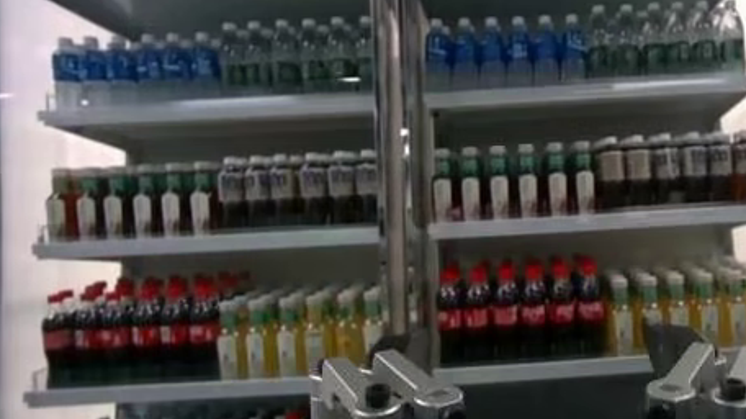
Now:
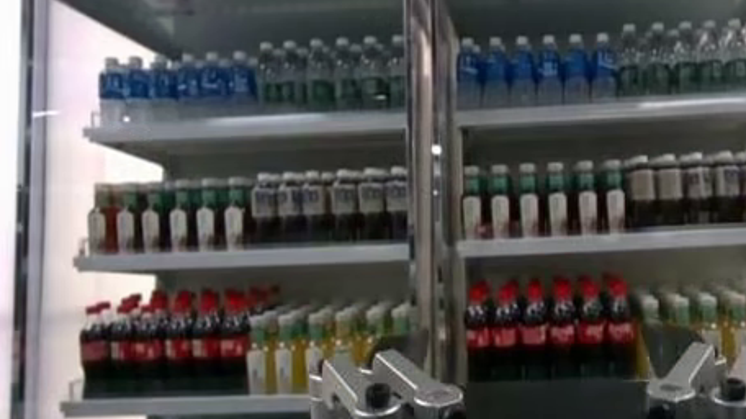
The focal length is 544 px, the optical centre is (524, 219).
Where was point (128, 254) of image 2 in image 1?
[90, 241]
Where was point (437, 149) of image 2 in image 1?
[405, 132]
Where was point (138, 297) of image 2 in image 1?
[103, 284]
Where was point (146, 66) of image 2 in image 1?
[103, 46]
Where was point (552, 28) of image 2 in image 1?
[521, 9]
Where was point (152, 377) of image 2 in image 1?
[120, 365]
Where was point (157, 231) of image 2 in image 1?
[120, 217]
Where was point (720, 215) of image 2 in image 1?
[688, 195]
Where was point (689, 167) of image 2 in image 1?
[657, 148]
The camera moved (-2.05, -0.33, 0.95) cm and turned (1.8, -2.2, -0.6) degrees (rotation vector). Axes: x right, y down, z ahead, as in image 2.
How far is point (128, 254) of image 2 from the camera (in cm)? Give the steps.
In image 1: (90, 241)
Lens distortion: small
Corrected for the turn = (90, 241) rotated by (-1.8, 2.2, 0.6) degrees = (122, 253)
Disparity in x = 122 - 128 = -6 px, too small to triangulate
Estimated depth ≈ 136.9 cm
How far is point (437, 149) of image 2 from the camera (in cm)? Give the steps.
In image 1: (405, 132)
Lens distortion: small
Corrected for the turn = (405, 132) rotated by (-1.8, 2.2, 0.6) degrees = (428, 149)
Disparity in x = 428 - 437 = -9 px, too small to triangulate
Estimated depth ≈ 127.5 cm
